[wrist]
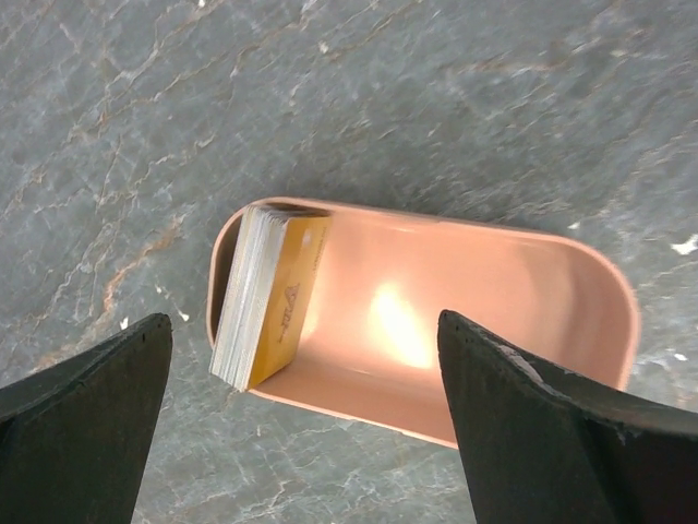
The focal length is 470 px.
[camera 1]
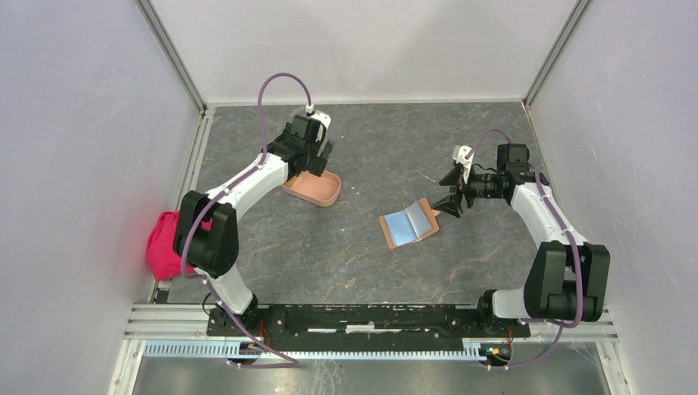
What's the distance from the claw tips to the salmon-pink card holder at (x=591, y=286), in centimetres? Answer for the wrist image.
Distance is 14.3 centimetres.
